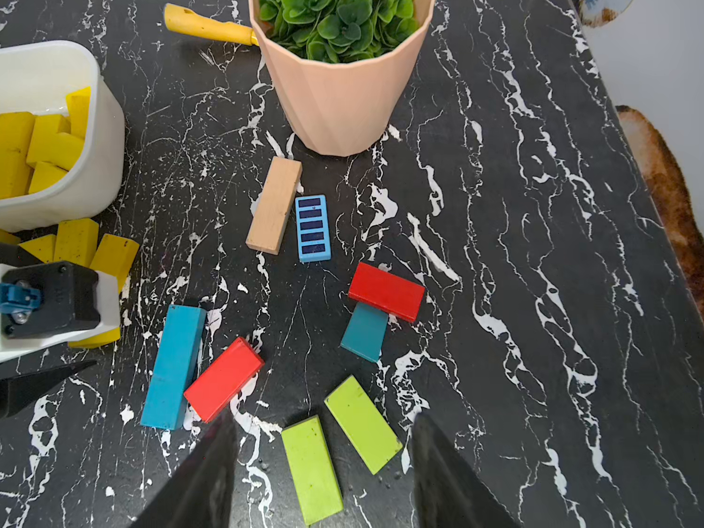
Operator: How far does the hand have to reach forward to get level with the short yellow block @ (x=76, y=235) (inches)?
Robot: about 8.3 in
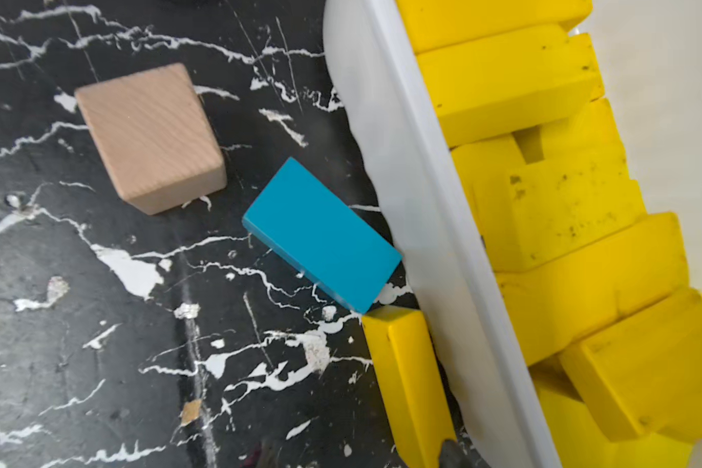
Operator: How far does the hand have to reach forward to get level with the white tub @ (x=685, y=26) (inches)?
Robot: about 4.3 in
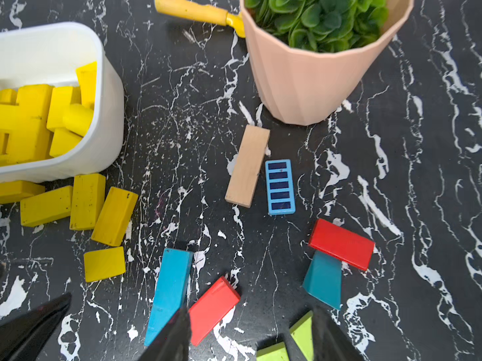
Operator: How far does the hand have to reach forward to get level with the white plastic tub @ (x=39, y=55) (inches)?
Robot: about 10.2 in
